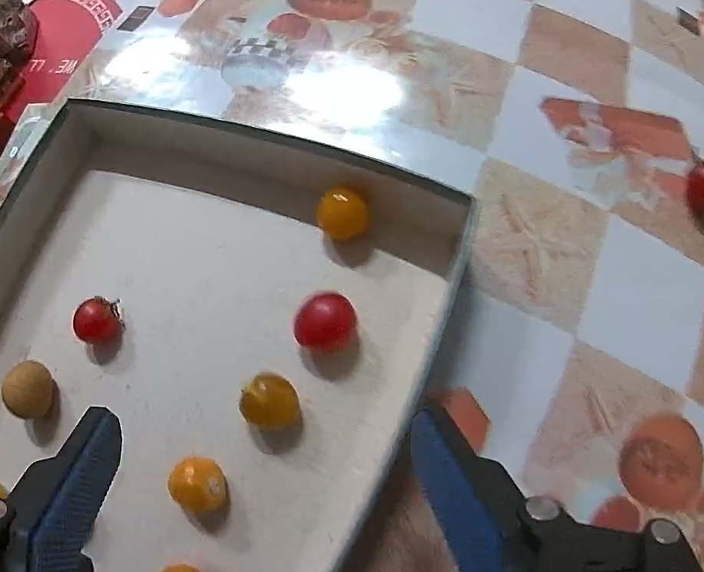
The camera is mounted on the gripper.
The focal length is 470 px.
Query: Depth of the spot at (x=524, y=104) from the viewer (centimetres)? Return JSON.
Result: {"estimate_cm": 21.9}
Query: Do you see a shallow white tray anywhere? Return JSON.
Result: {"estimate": true}
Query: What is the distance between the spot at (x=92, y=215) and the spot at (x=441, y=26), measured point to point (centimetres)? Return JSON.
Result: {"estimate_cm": 21.8}
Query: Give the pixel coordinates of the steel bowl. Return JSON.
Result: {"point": null}
